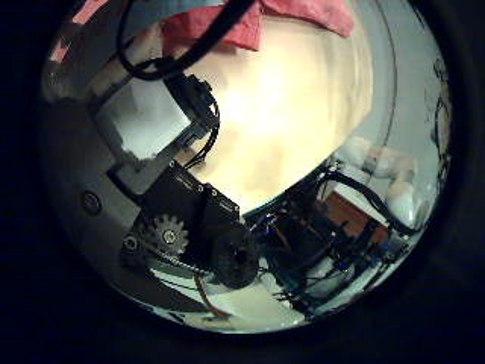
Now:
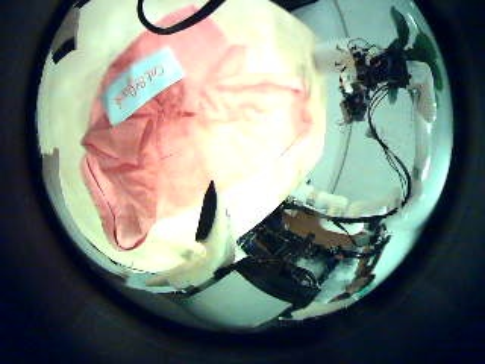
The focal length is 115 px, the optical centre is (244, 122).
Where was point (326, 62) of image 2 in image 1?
out of view
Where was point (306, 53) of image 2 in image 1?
out of view
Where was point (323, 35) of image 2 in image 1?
out of view
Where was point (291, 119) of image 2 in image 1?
out of view
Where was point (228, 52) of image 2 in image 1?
out of view
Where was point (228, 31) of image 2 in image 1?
out of view
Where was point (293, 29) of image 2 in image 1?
out of view
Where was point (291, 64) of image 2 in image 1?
out of view
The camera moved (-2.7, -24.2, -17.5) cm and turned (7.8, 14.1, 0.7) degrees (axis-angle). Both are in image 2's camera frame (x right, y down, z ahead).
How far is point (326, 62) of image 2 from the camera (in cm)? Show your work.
Match in image 1: out of view, so can't triangulate
Depth ≈ 41.4 cm
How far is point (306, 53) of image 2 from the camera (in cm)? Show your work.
Match in image 1: out of view, so can't triangulate
Depth ≈ 38.7 cm
